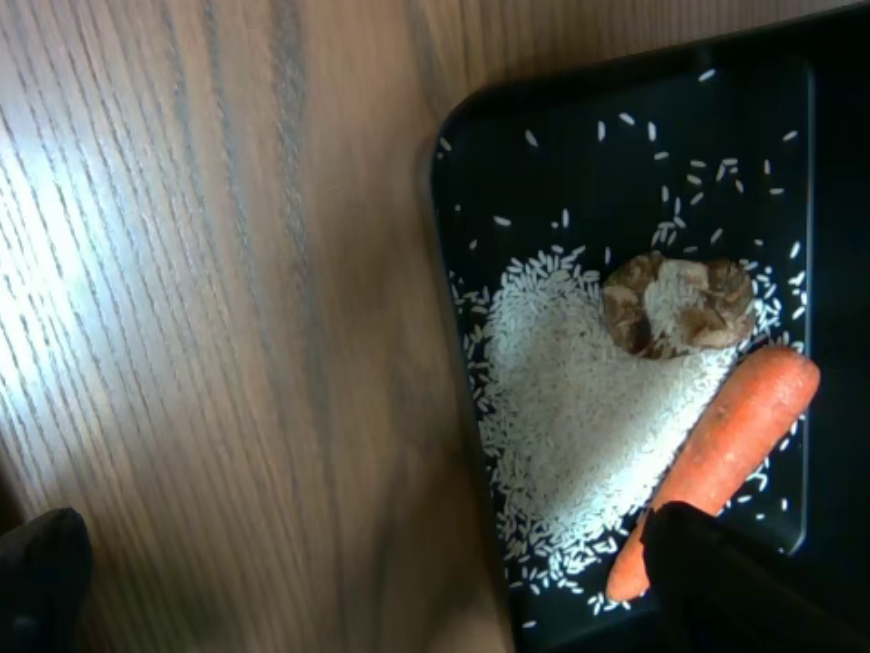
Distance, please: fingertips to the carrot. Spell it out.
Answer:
Twenty-two centimetres.
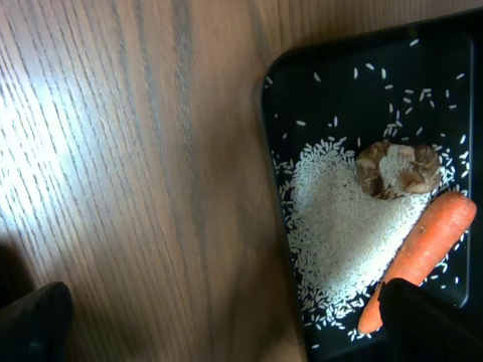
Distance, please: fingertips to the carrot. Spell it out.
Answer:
Twenty-two centimetres.
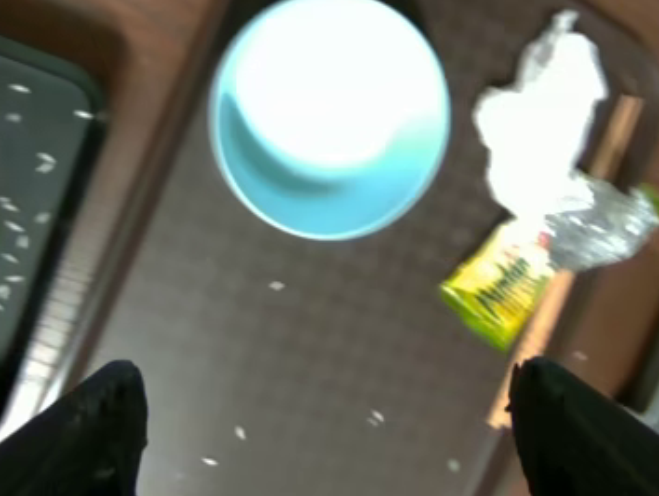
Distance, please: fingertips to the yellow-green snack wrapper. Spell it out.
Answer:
Thirty-one centimetres.
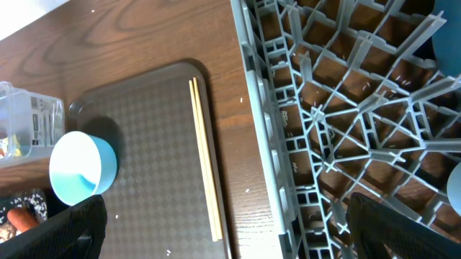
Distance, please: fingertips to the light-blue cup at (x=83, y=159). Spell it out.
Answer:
Forty-two centimetres.
